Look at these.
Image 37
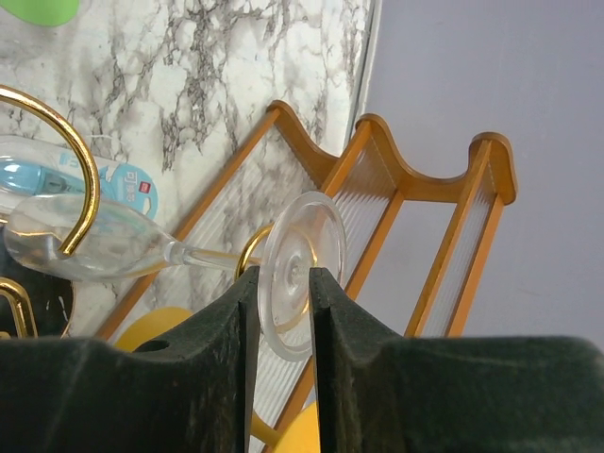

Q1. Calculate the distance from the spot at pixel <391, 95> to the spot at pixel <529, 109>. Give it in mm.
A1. ~241mm.

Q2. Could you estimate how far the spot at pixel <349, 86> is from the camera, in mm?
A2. ~682mm.

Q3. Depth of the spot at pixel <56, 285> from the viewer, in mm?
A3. ~345mm.

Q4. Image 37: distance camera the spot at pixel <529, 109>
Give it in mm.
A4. ~536mm.

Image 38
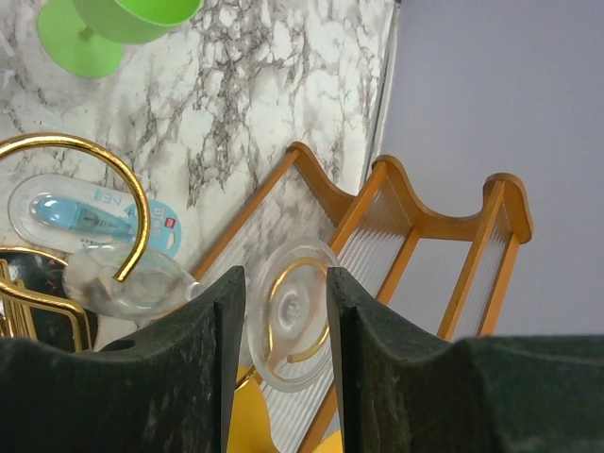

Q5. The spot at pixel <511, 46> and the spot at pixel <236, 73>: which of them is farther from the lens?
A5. The spot at pixel <511, 46>.

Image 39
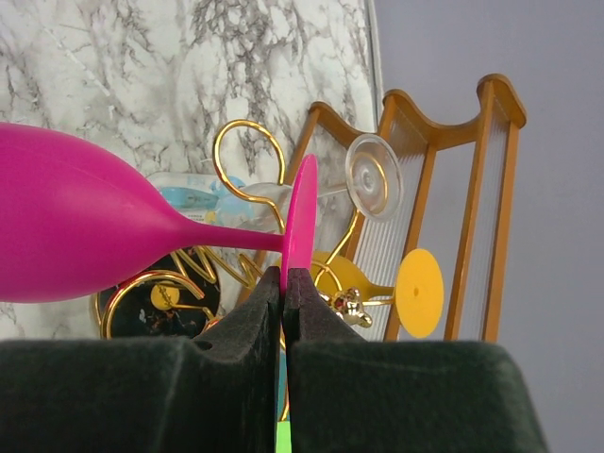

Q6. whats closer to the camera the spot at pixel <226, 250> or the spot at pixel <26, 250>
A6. The spot at pixel <26, 250>.

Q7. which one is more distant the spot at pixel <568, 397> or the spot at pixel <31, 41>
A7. The spot at pixel <568, 397>.

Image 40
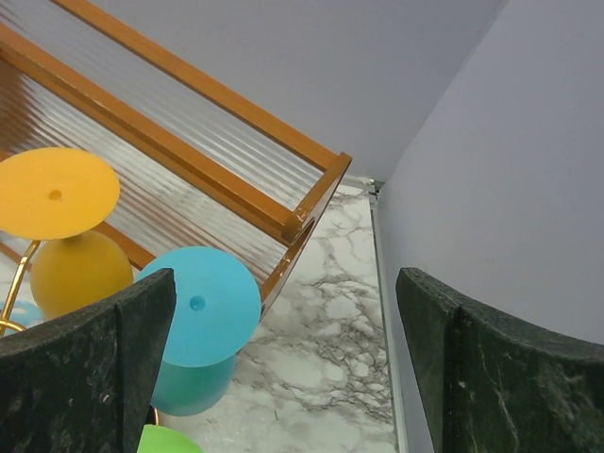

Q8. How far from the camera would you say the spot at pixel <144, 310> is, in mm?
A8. ~117mm.

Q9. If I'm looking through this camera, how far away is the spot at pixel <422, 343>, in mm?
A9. ~120mm.

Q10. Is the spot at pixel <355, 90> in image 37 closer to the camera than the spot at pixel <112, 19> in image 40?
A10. No.

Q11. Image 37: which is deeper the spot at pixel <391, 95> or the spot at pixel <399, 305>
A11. The spot at pixel <391, 95>.

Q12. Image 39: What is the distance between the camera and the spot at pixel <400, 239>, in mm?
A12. ~605mm.

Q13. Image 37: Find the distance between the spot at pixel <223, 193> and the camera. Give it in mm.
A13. ~499mm.

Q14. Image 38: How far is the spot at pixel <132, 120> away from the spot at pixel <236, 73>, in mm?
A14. ~163mm.

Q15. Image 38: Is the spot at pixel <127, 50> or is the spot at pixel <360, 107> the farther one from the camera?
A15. The spot at pixel <360, 107>.

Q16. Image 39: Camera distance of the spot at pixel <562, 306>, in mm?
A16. ~583mm.

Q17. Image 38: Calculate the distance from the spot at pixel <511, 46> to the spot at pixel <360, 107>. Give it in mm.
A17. ~269mm.

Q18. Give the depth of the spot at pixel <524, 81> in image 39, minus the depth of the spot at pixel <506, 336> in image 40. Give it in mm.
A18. 552mm.

